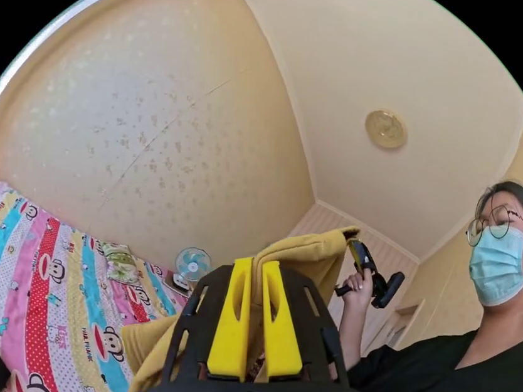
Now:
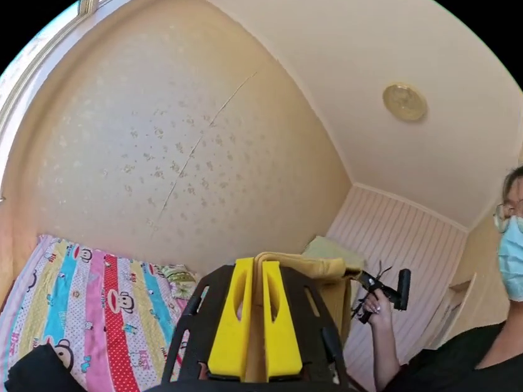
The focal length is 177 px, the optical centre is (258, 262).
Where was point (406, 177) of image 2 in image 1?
[369, 203]
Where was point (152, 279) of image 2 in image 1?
[89, 253]
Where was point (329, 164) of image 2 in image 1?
[297, 176]
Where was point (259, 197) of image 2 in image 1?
[221, 191]
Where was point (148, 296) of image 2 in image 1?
[81, 271]
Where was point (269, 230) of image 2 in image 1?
[224, 228]
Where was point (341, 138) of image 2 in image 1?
[315, 154]
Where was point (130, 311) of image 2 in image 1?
[59, 281]
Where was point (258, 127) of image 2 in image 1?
[237, 122]
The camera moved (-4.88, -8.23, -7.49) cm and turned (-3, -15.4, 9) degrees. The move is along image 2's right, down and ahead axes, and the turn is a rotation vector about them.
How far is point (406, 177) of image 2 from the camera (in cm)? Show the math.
Same point in image 1: (369, 203)
Lens distortion: too large to triangulate
Depth ≈ 158.6 cm
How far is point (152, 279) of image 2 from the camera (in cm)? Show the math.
Same point in image 1: (89, 253)
Lens distortion: too large to triangulate
Depth ≈ 121.7 cm
